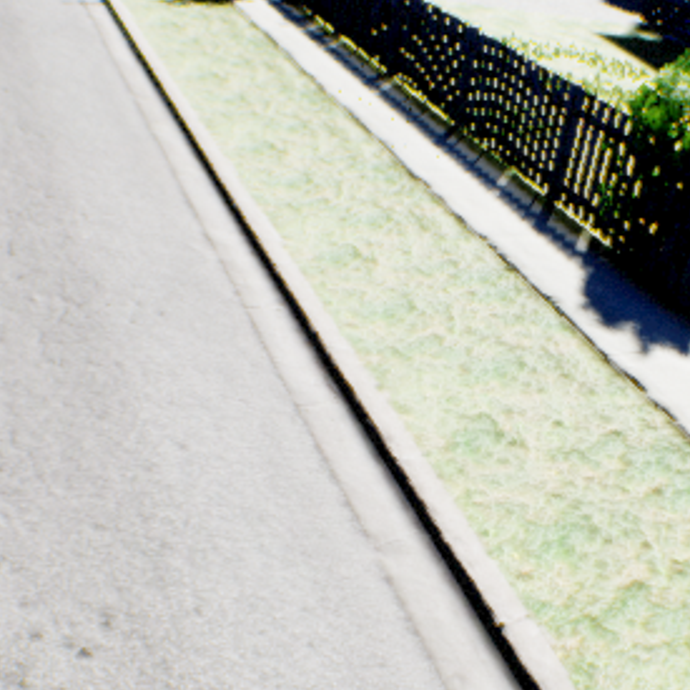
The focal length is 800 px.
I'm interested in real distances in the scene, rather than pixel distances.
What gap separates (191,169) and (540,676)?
676 cm

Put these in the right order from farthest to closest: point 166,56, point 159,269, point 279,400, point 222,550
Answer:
point 166,56 → point 159,269 → point 279,400 → point 222,550

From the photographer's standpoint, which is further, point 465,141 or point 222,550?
point 465,141

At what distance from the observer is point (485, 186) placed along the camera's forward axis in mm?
9212

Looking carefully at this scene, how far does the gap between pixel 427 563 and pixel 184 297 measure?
320cm

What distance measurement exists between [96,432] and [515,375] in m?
2.77

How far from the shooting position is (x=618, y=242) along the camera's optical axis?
7.94 m

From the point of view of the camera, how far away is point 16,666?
3579mm

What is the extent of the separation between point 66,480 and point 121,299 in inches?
81.4

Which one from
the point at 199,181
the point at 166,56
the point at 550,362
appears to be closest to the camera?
the point at 550,362

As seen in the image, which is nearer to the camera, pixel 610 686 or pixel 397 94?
pixel 610 686

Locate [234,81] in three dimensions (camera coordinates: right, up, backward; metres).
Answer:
(-1.30, 3.35, -11.50)

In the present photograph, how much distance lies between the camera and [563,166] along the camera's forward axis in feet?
29.4

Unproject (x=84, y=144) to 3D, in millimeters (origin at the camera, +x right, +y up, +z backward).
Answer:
(-2514, 1949, -9124)

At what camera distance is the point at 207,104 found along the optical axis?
1047 centimetres

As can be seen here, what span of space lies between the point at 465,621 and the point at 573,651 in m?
0.57

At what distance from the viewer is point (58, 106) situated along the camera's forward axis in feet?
33.0

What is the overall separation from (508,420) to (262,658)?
236 centimetres

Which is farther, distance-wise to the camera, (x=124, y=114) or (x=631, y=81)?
(x=631, y=81)

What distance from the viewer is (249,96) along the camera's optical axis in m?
11.0

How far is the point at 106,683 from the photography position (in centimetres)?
351

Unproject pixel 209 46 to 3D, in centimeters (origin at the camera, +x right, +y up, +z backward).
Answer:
(-180, 423, -1293)

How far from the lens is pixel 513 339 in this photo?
620 cm
